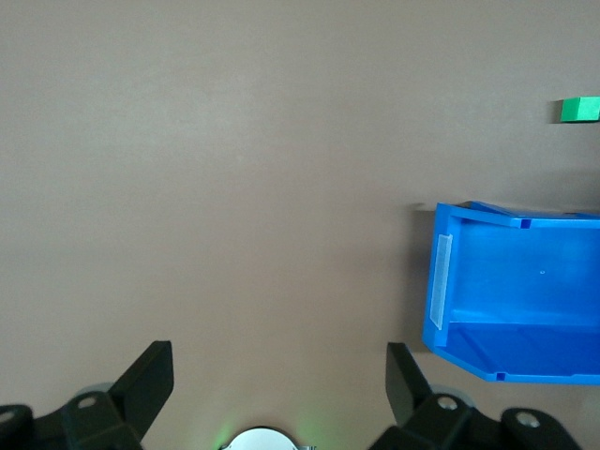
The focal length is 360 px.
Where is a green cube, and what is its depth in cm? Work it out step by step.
Pixel: (579, 108)
Endpoints: (580, 97), (580, 121)
Size in the image = 121 − 97 = 24 px
Real size ≈ 3.4 cm
Depth = focal length × real size ÷ size in the image = 360 × 3.4 ÷ 24 = 51.0 cm
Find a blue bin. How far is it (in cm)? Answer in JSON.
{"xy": [513, 309], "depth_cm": 64.1}
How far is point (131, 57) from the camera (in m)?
0.58
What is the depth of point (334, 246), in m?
0.63
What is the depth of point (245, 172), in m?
0.61
